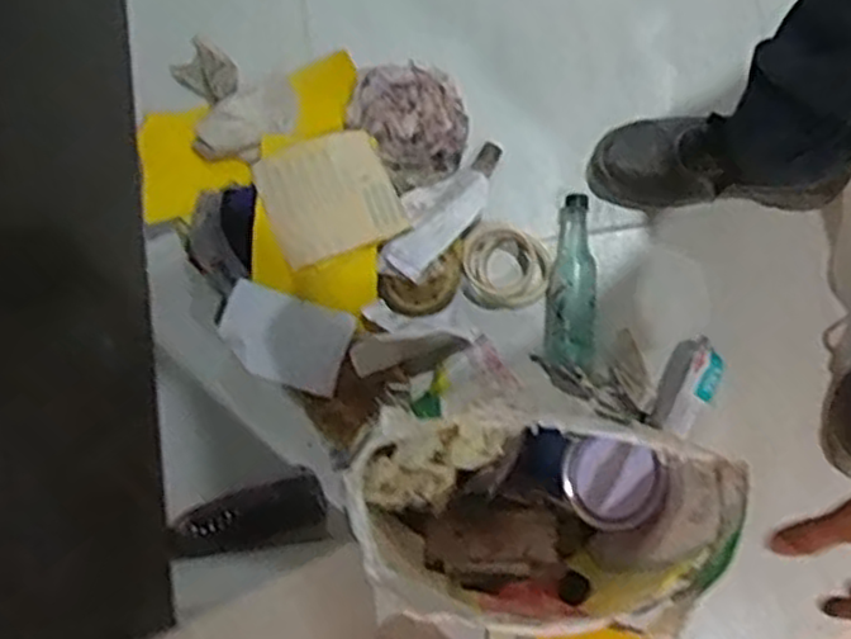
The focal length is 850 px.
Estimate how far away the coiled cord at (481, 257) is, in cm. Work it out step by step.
Edges: (462, 266), (550, 266)
Physical size ≈ 11.5 cm
Apparent size = 550 − 462 = 88 px
Distance = focal length × physical size / apparent size = 850 × 11.5 / 88 = 111.1 cm
